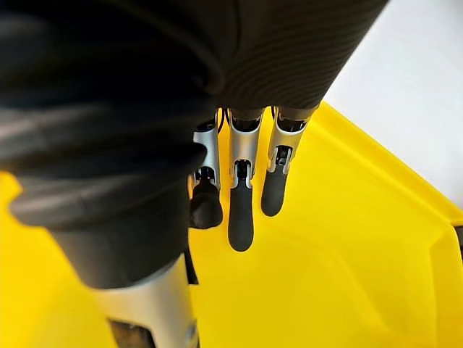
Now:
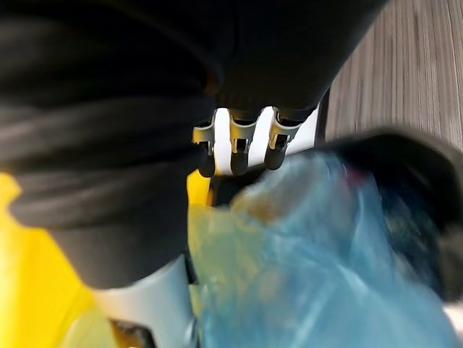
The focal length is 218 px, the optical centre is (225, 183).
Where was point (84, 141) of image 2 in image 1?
on the gripper
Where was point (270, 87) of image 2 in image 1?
on the gripper
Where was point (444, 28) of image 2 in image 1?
out of view
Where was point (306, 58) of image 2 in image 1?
on the gripper
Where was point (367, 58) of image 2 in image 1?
out of view
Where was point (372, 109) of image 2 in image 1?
out of view
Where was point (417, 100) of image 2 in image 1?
out of view
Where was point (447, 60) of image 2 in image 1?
out of view
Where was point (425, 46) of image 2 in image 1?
out of view
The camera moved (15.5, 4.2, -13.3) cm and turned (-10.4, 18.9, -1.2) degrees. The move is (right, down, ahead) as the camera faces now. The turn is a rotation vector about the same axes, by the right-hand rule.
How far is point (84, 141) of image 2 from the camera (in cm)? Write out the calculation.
In image 1: it moves with the camera, so can't triangulate
Depth by eye ~ 4.2 cm
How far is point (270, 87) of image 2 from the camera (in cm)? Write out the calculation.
In image 1: it moves with the camera, so can't triangulate
Depth by eye ~ 6.9 cm
